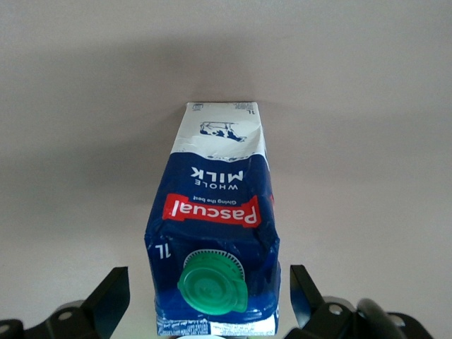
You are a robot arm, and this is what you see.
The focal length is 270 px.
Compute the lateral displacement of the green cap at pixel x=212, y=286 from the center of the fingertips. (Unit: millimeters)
right 3 mm
